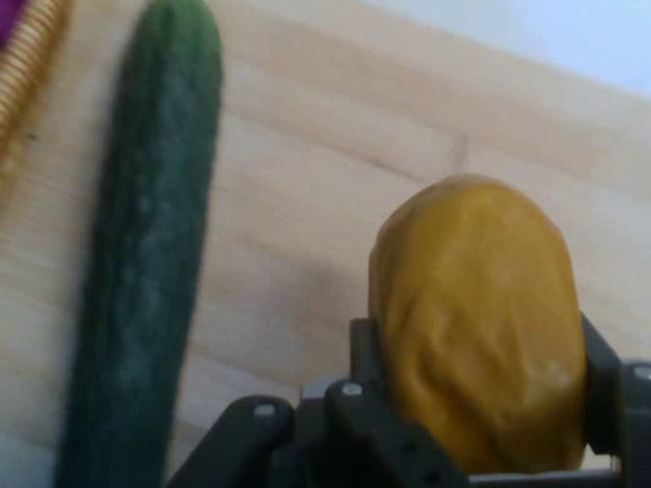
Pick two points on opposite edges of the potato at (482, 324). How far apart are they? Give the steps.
Real span ≈ 4.1 cm
Opposite edges: (378, 327), (581, 322)
Apparent span = √((581 − 378)² + (327 − 322)²) = 203 px
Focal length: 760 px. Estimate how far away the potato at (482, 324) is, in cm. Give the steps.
Distance from the camera = focal length × real span / apparent span = 760 × 4.1 / 203 = 15.3 cm
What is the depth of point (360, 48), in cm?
34.0
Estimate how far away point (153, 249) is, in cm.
26.9
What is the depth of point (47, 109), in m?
0.317
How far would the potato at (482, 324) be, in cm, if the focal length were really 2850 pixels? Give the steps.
Distance from the camera = focal length × real span / apparent span = 2850 × 4.1 / 203 = 57.6 cm
